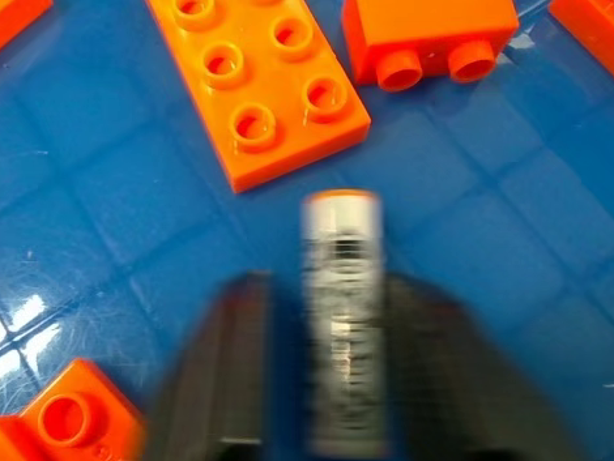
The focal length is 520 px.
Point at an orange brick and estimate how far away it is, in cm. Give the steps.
Location: (280, 107)
Edge pixels: (182, 72), (310, 13)
Span in the image = √((310 − 182)² + (72 − 13)²) = 141 px
True span ≈ 3.1 cm
Depth = focal length × true span ÷ span in the image = 520 × 3.1 ÷ 141 = 11.4 cm
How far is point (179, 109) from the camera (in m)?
0.122
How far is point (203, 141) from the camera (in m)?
0.119
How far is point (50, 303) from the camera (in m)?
0.112
